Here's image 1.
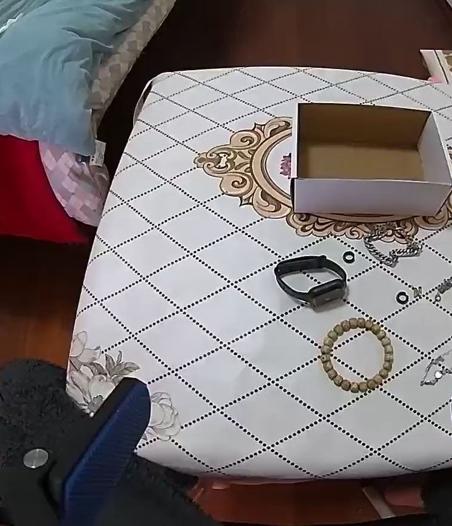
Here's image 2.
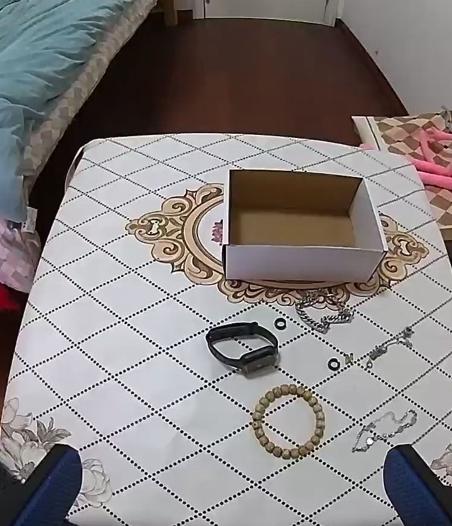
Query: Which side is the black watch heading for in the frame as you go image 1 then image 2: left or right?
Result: Left
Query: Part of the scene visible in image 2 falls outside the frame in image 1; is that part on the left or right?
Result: Right
